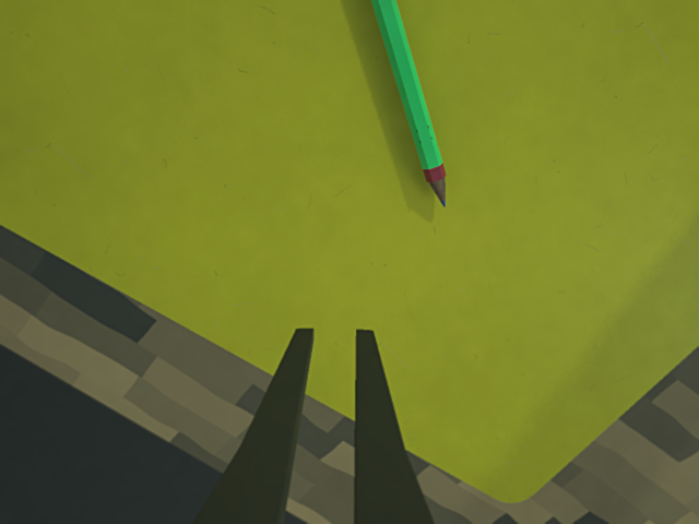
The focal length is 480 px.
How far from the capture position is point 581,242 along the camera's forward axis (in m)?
0.201

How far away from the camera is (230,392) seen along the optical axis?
0.231m

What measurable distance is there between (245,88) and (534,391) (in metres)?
0.187

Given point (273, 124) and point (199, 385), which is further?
point (199, 385)

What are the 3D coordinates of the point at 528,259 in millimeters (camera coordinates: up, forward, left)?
(1, 204, -76)

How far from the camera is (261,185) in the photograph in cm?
19.3

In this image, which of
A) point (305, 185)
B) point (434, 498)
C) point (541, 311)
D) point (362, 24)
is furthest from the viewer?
point (434, 498)

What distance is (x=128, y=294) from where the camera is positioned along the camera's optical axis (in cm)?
21.2

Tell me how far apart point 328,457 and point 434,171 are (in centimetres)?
15.5

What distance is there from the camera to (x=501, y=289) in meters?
0.210

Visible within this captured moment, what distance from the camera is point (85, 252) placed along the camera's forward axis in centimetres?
20.5

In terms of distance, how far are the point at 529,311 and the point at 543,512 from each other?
125 millimetres

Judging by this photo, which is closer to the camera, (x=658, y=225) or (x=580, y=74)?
(x=580, y=74)

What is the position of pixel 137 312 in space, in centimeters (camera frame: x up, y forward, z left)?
(-2.3, 21.6, 9.6)

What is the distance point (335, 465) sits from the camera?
0.813 ft

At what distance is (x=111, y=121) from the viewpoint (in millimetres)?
185

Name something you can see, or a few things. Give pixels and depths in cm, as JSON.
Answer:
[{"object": "pencil", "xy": [411, 94], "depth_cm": 17.3}]

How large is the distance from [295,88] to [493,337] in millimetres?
137
